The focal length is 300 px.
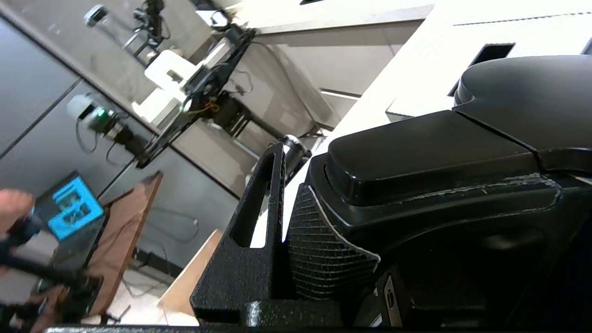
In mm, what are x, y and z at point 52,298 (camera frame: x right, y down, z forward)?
(-823, 432, 1002)

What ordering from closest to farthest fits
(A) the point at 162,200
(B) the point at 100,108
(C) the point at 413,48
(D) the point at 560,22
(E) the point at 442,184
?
(E) the point at 442,184
(D) the point at 560,22
(C) the point at 413,48
(B) the point at 100,108
(A) the point at 162,200

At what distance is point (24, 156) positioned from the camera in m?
1.256

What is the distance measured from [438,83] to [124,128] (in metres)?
1.169

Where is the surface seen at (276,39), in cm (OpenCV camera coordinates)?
(-9.2, -59.6, 137.7)

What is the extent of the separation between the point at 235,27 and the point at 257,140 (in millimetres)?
529

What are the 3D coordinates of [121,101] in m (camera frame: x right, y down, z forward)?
(-0.841, -0.331, 1.439)

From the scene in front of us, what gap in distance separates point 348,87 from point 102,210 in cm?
112.4

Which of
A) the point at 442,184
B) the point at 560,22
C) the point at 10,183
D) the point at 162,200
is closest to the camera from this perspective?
the point at 442,184

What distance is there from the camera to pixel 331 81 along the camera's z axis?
4.512 feet

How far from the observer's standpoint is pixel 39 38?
1.188m

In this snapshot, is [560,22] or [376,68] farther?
[376,68]

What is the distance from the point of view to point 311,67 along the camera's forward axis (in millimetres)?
1391

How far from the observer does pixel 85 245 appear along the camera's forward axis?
1104 mm

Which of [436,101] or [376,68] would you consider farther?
[376,68]

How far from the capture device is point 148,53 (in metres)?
1.302

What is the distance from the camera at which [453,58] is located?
12.21 inches

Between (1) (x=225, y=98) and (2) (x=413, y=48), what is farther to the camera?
(1) (x=225, y=98)

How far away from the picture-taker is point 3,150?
3.979ft

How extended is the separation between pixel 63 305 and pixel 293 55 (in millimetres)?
1253

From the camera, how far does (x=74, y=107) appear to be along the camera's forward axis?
3.068 ft

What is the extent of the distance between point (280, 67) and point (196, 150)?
0.666 metres

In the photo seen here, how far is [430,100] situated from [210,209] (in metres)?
1.724
